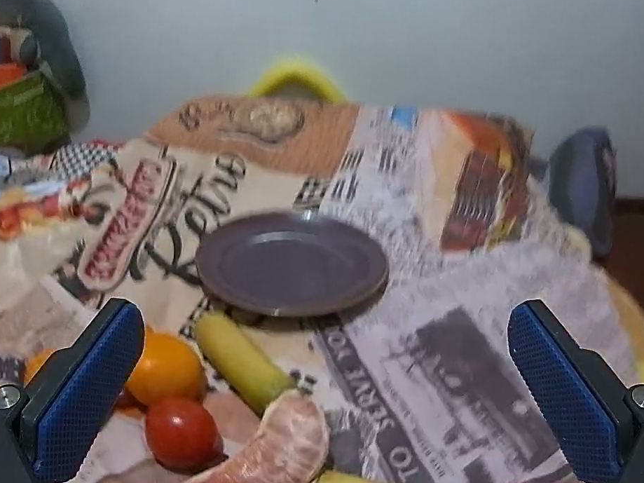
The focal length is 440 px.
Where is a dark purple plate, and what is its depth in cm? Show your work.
Location: (293, 264)
Edge pixels: (196, 264), (389, 264)
Size in the image = 389 - 196 = 193 px
Actual size: about 19.1 cm
Distance = focal length * actual size / size in the image = 440 * 19.1 / 193 = 43.5 cm
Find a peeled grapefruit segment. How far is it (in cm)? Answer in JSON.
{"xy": [265, 457], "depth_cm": 21.1}
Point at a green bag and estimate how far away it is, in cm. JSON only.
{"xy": [2, 113], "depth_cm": 121.4}
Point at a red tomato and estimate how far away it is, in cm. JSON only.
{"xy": [182, 430], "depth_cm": 22.7}
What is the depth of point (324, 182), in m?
0.61
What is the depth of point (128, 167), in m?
0.59
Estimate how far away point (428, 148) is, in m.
0.65
